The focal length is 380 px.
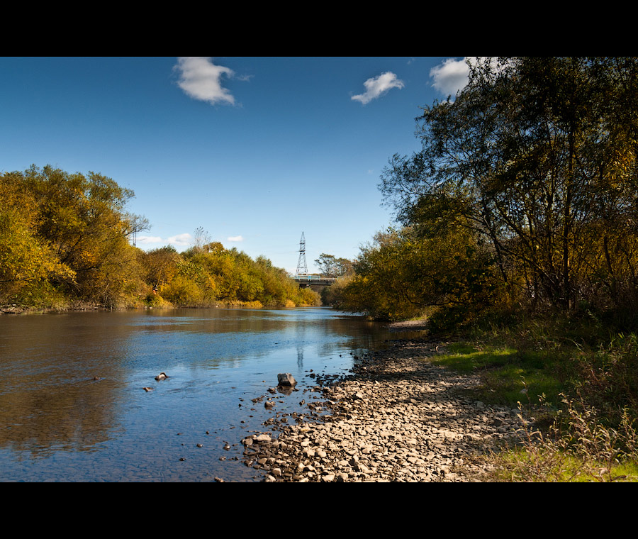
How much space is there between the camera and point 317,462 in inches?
250

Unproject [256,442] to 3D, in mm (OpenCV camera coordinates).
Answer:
(-1206, 3369, 7340)

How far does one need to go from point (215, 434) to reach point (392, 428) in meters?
3.72

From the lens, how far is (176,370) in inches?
573

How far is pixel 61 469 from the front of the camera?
629 centimetres

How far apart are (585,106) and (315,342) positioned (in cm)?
1810

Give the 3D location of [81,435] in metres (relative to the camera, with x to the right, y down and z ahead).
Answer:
(-4.94, 3.44, 7.85)

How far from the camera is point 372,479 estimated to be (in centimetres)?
564

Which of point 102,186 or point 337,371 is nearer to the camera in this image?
point 337,371

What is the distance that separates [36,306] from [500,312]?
43.5 meters

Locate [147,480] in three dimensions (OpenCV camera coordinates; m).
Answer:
(-2.71, 3.32, 5.95)

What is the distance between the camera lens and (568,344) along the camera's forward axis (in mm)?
11984

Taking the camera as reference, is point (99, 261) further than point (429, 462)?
Yes

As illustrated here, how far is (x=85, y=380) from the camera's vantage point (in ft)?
40.6

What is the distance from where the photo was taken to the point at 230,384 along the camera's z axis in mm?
12562

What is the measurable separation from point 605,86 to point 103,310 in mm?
51883

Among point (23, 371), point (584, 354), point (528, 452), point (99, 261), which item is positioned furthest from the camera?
point (99, 261)

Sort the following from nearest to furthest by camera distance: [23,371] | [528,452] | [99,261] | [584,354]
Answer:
[528,452] → [584,354] → [23,371] → [99,261]

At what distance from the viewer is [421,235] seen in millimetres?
22266

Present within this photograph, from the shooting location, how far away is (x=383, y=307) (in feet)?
123

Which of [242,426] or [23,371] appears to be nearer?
[242,426]

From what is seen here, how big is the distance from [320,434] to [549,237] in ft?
41.7

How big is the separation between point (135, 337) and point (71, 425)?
16.0 meters
